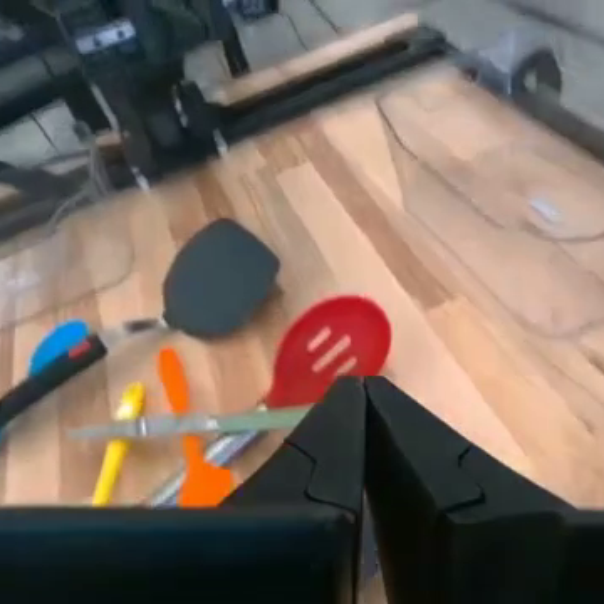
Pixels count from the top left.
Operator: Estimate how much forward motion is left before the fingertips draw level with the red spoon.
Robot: Roughly 27.8 cm
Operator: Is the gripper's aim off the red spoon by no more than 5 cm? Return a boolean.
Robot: False
